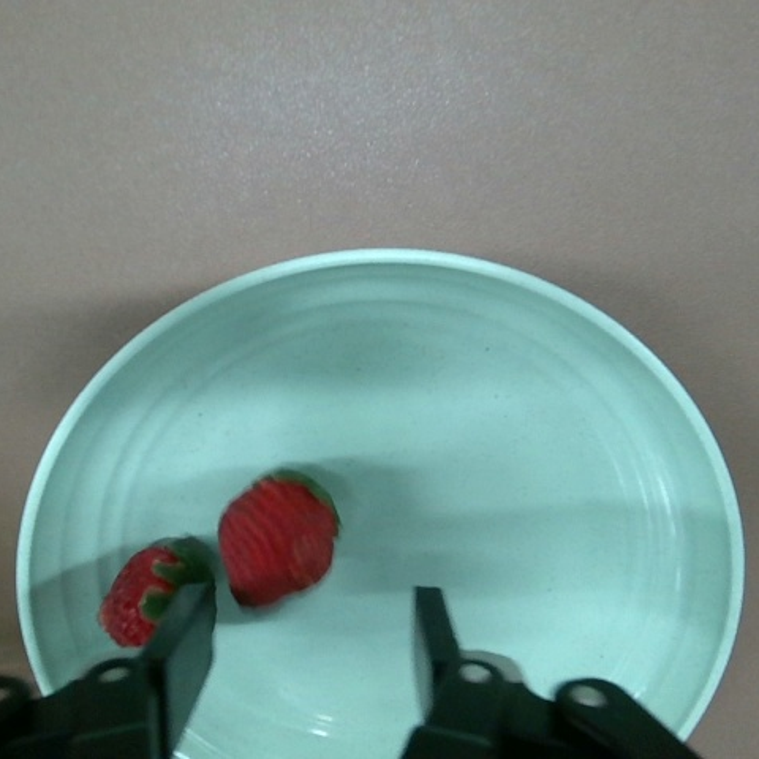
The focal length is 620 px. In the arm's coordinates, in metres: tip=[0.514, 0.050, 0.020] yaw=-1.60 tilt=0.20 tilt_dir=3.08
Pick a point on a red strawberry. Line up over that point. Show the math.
Red strawberry: pixel (279, 528)
Going straight down, the gripper lands at: (316, 561)
Error right in the image ≈ -0.008 m
Error up in the image ≈ 0.025 m
Image right, in the arm's axes = (cos(yaw), sin(yaw)) = (cos(-1.60), sin(-1.60)) = (-0.029, -1.000)
Image up, in the arm's axes = (-sin(yaw), cos(yaw)) = (1.000, -0.029)
Move = error right × image right + error up × image up = -0.008 × (-0.029, -1.000) + 0.025 × (1.000, -0.029) = (0.025, 0.007) m
Target = tip + move = (0.514, 0.050) + (0.025, 0.007) = (0.539, 0.057) m
Length of the move = √(0.025² + 0.007²) = 0.026 m
Lined up before the move (within 0.02 m)? 0.026 ≥ 0.02, so no
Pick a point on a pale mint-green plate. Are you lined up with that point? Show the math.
Pale mint-green plate: pixel (511, 457)
Going straight down, the gripper lands at: (316, 561)
Error right in the image ≈ 0.059 m
Error up in the image ≈ 0.035 m
Image right, in the arm's axes = (cos(yaw), sin(yaw)) = (cos(-1.60), sin(-1.60)) = (-0.029, -1.000)
Image up, in the arm's axes = (-sin(yaw), cos(yaw)) = (1.000, -0.029)
Move = error right × image right + error up × image up = 0.059 × (-0.029, -1.000) + 0.035 × (1.000, -0.029) = (0.033, -0.060) m
Target = tip + move = (0.514, 0.050) + (0.033, -0.060) = (0.547, -0.010) m
Length of the move = √(0.033² + (-0.060)²) = 0.068 m
Lined up (within 0.02 m)? 0.068 ≥ 0.02, so no
